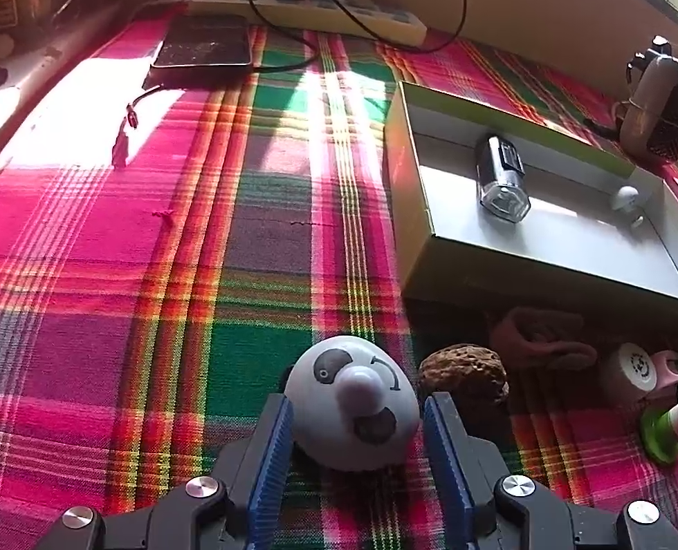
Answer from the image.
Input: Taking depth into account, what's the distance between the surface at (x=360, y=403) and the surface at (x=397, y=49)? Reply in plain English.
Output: approx 15.8 inches
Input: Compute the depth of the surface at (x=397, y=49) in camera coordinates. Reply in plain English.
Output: The camera is 15.9 inches from the surface at (x=397, y=49).
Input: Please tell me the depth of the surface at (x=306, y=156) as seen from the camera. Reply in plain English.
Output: I'd estimate 9.2 inches.
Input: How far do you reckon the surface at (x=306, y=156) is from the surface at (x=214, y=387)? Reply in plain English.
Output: That's roughly 5.7 inches.
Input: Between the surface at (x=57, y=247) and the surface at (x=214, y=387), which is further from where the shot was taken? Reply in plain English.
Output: The surface at (x=57, y=247), it's more distant.
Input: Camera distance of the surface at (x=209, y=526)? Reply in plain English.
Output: Maybe 2.7 inches.
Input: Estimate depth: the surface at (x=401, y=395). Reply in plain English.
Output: Somewhere near 4.8 inches.
